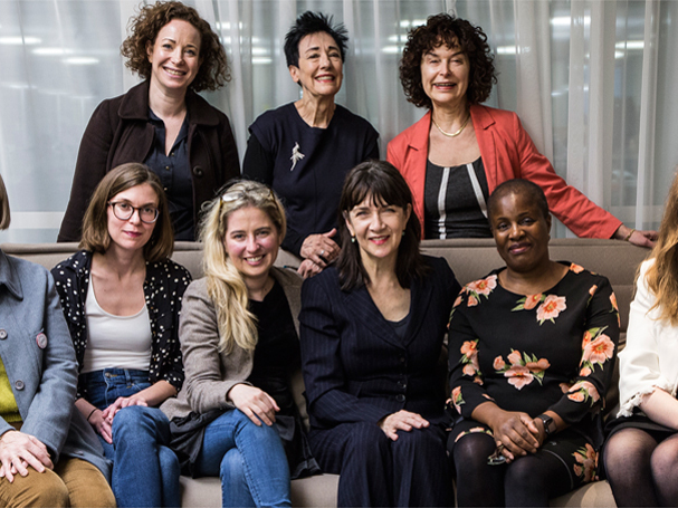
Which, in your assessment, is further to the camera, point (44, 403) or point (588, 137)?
point (588, 137)

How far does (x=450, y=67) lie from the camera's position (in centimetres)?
275

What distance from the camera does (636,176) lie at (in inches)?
123

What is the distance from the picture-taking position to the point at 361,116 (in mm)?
3053

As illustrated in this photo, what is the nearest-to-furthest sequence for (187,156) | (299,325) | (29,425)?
(29,425) → (299,325) → (187,156)

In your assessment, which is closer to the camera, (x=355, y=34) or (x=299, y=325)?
(x=299, y=325)

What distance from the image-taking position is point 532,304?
200cm

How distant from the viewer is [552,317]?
6.42ft

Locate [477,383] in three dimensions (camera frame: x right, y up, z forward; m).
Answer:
(0.39, -0.37, 1.98)

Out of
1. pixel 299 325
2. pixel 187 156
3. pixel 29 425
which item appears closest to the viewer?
pixel 29 425

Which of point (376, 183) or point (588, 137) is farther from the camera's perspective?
point (588, 137)

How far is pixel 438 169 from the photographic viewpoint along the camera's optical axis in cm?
276

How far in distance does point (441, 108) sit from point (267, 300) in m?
1.18

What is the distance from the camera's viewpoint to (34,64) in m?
3.04

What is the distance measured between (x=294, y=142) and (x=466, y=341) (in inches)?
46.7

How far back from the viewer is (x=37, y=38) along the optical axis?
3022 millimetres

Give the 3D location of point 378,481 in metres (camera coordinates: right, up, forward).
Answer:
(0.10, -0.58, 1.77)

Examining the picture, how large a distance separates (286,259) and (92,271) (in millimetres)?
713

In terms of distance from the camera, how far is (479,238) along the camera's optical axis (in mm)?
2635

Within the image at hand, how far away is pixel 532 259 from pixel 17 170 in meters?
2.29

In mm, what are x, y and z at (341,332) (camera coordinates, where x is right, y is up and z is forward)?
(7, -232, 2066)

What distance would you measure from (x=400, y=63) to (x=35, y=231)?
179 centimetres

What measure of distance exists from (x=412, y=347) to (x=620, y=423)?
0.59 meters
